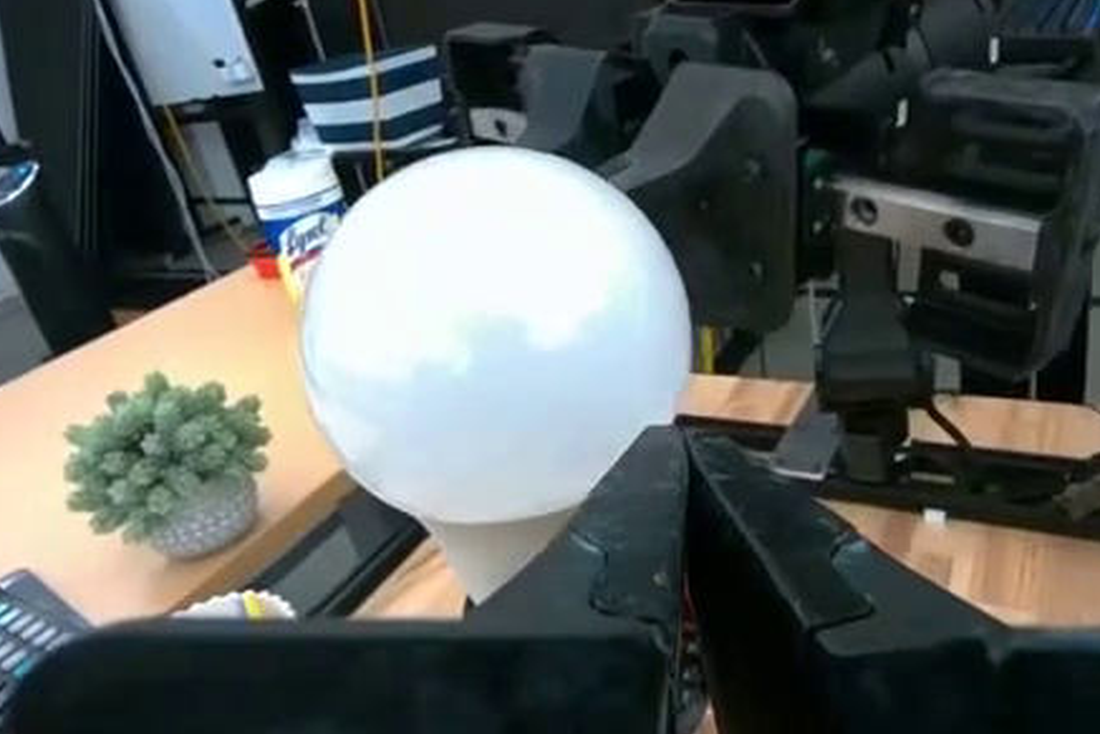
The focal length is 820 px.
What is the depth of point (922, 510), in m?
0.647
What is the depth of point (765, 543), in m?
0.071
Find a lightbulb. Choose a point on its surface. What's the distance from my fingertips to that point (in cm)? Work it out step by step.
Where the fingertips would meet: pixel (670, 470), depth: about 11.0 cm
Lightbulb: pixel (495, 306), depth: about 11.5 cm
Forward = object depth - fingertip depth = 11.5 - 11.0 = 0.5 cm
Right of the fingertips: about -2.4 cm
Down from the fingertips: about -2.2 cm
Total distance = sqrt(forward^2 + right^2 + down^2) = sqrt(0.5^2 + (-2.4)^2 + (-2.2)^2) = 3.3 cm
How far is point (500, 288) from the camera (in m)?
0.116
